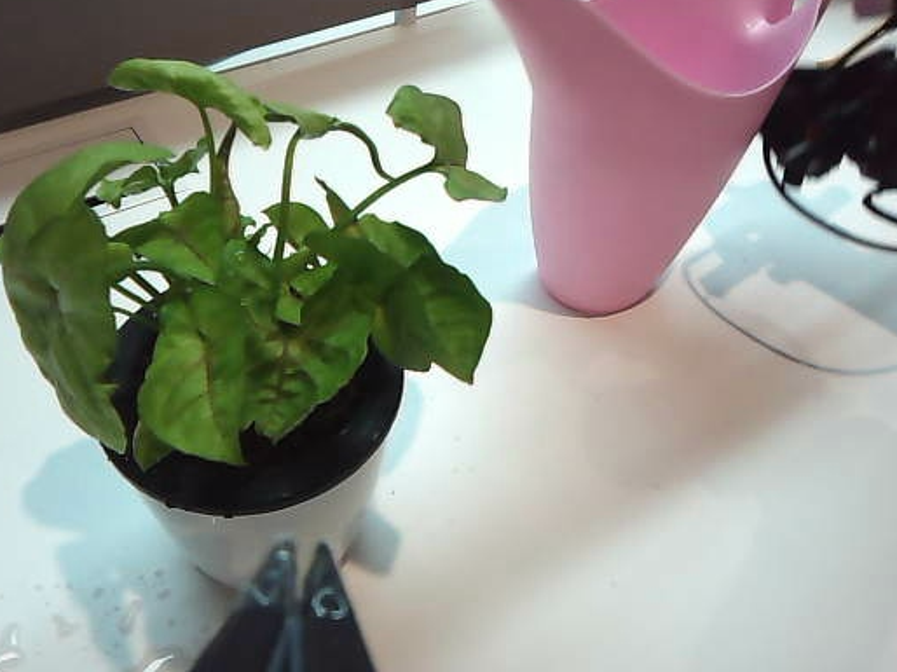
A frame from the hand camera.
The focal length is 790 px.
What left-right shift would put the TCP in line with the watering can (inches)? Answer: right 5.5
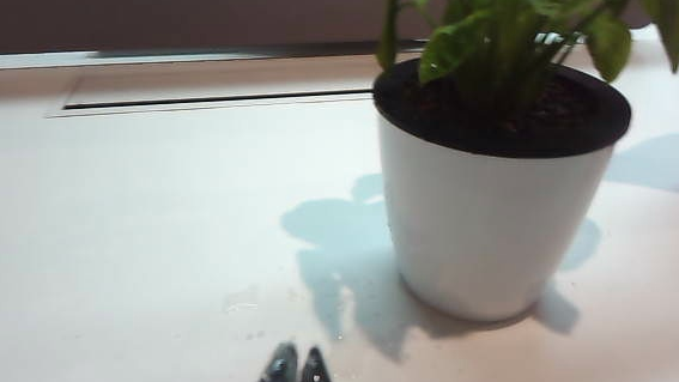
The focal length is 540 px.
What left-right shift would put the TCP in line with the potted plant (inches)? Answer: right 2.9
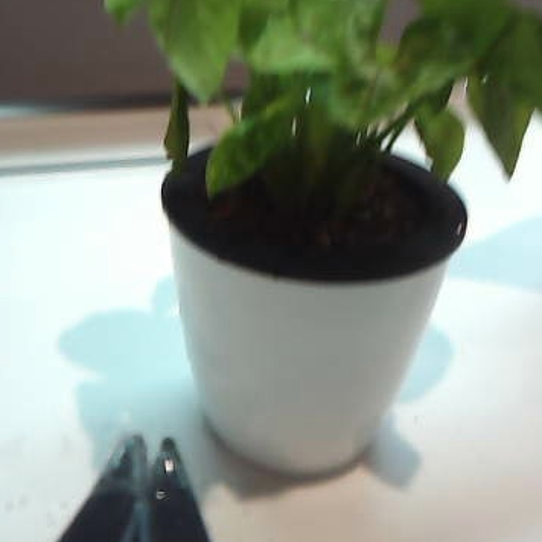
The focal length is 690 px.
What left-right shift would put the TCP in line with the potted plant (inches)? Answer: right 1.9
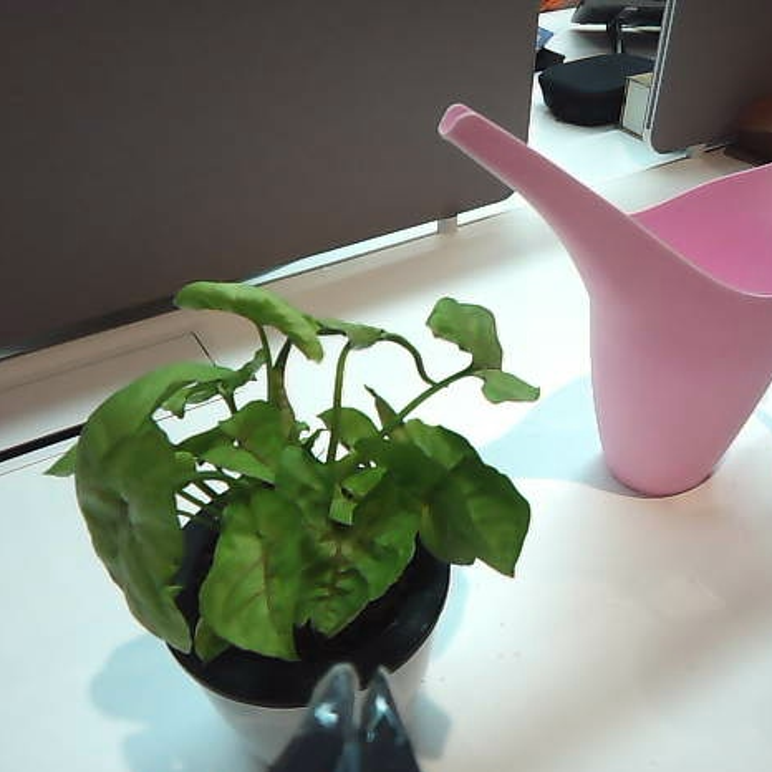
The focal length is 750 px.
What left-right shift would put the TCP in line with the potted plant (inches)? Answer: left 1.8
